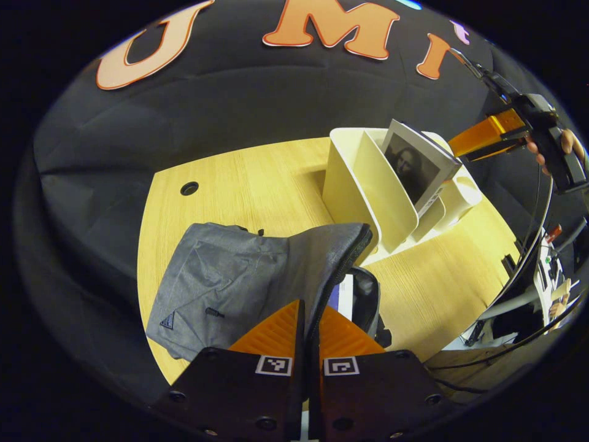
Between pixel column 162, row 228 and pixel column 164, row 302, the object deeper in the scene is pixel column 162, row 228.
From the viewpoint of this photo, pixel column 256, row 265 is 338mm away.
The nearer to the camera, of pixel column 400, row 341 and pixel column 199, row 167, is pixel column 400, row 341.
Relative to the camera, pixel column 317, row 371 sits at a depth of 59mm.
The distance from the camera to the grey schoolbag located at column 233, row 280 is 316mm.
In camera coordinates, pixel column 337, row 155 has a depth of 328mm.
